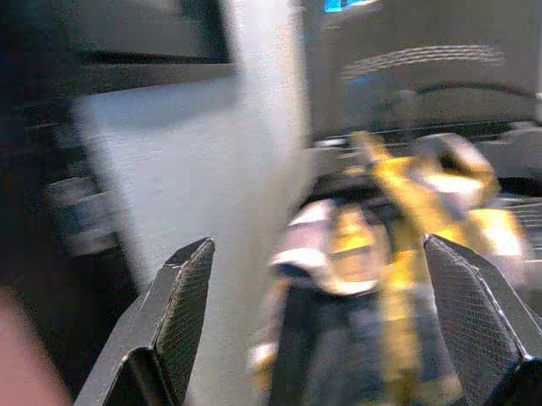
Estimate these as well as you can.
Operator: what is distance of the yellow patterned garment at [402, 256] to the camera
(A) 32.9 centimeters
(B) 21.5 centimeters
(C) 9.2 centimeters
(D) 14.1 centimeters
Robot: (A) 32.9 centimeters
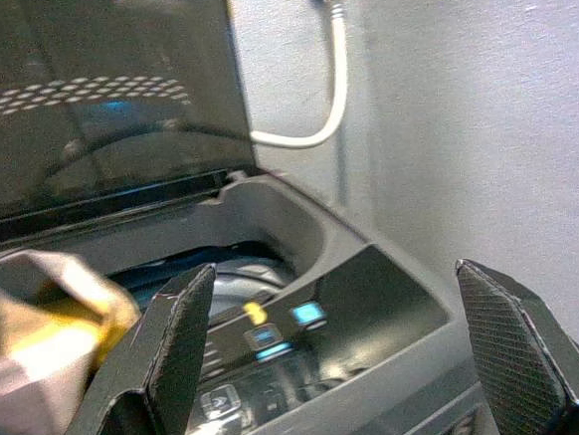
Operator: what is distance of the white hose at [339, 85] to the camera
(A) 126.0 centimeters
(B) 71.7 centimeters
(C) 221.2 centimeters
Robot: (B) 71.7 centimeters
